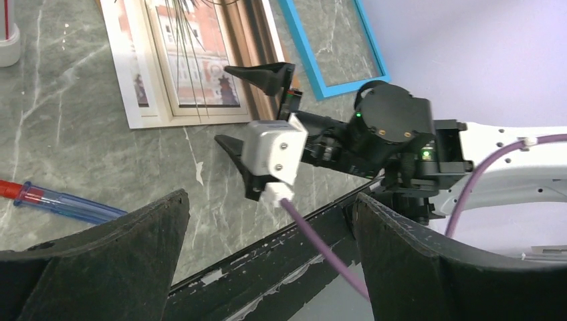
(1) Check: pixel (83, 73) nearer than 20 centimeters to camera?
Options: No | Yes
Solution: No
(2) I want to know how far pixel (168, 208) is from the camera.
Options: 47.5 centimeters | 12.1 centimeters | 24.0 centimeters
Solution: 12.1 centimeters
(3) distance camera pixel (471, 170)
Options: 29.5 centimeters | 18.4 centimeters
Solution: 29.5 centimeters
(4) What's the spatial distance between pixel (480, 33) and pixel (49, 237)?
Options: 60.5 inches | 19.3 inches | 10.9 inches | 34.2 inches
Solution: 34.2 inches
